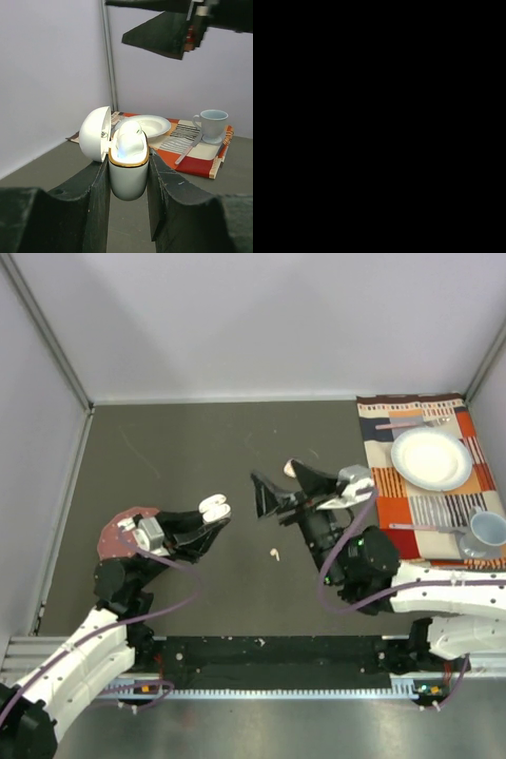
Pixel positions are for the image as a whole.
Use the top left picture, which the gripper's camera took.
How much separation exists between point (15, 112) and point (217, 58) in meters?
0.714

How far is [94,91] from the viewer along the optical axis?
3.103 ft

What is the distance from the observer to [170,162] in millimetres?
618

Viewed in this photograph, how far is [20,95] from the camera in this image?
663 millimetres

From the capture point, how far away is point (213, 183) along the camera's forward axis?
0.529 metres

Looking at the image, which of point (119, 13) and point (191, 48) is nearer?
point (191, 48)

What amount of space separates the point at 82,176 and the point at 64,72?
0.766 m

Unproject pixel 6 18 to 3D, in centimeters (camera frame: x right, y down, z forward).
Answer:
(-34.7, -31.2, 59.2)

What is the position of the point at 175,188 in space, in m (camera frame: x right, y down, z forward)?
(0.019, 0.024, 0.078)

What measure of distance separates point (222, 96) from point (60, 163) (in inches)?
24.72

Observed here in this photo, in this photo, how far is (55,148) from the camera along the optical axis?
76.4cm

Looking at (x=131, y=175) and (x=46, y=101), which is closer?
(x=131, y=175)

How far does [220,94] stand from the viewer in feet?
2.519

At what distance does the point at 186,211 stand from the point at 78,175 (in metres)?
0.061

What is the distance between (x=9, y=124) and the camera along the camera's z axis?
647 millimetres

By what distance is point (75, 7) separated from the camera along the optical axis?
78.5cm

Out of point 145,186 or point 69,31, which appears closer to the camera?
point 145,186
